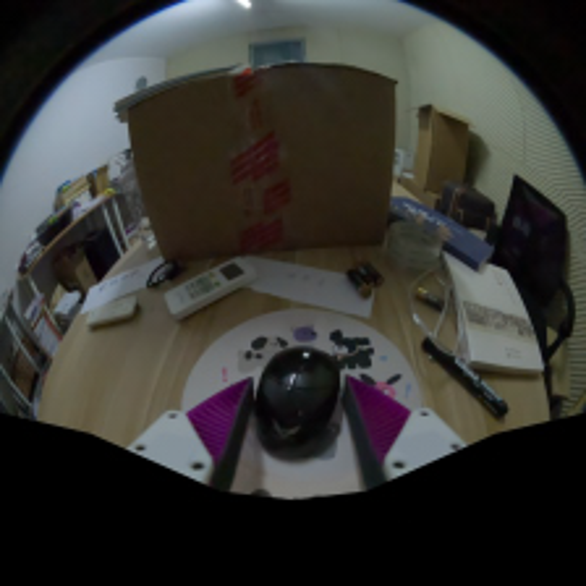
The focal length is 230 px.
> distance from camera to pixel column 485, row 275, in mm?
Around 295 mm.
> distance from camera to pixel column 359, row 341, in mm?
Around 238 mm.
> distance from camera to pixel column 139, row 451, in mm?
Around 63 mm.
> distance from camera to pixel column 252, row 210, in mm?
Around 336 mm.
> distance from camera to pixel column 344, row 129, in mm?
Around 258 mm.
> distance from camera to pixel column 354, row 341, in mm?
Around 238 mm.
